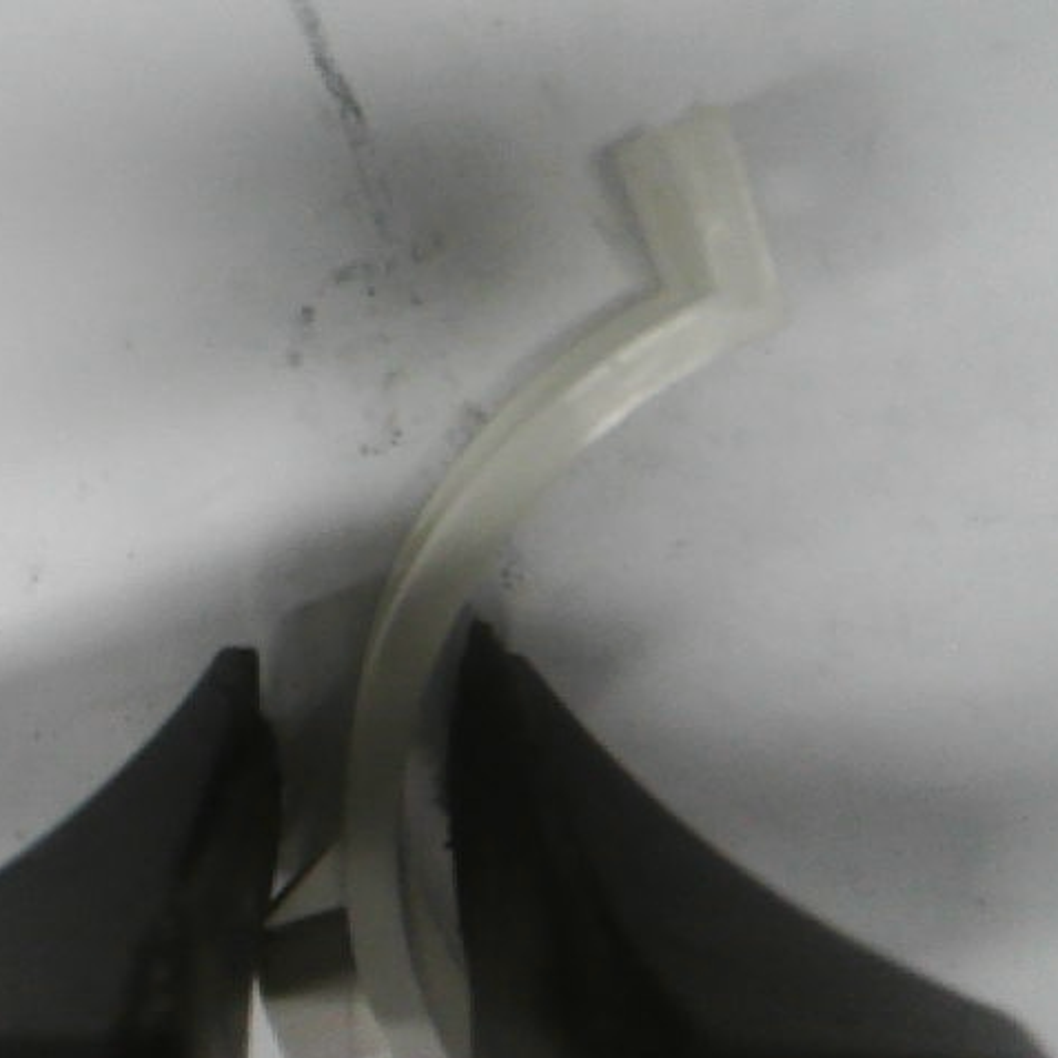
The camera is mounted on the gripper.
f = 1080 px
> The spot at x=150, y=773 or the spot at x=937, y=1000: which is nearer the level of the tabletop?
spot at x=150, y=773
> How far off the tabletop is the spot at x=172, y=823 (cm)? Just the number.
4.2
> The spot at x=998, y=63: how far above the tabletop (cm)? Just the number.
0.0
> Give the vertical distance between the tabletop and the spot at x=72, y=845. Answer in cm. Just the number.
4.5
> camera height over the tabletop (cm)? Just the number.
12.0
